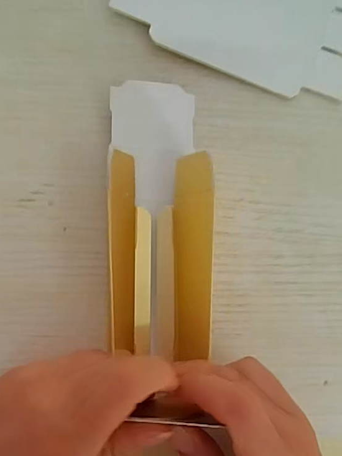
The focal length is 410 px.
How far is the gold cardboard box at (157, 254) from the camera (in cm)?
22.5
